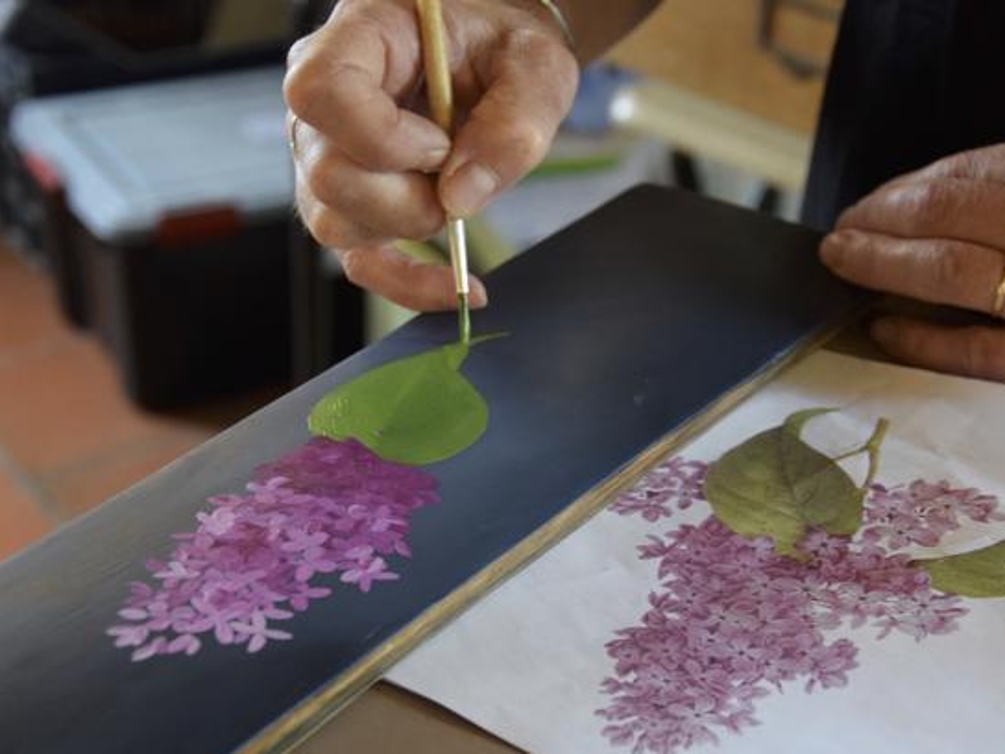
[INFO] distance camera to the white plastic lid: 2.64 meters
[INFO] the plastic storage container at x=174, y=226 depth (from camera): 2.52 meters
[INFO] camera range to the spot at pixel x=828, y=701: 1.00 meters
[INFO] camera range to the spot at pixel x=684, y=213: 1.40 meters
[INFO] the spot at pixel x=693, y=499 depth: 1.13 meters
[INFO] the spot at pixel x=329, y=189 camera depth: 1.22 meters
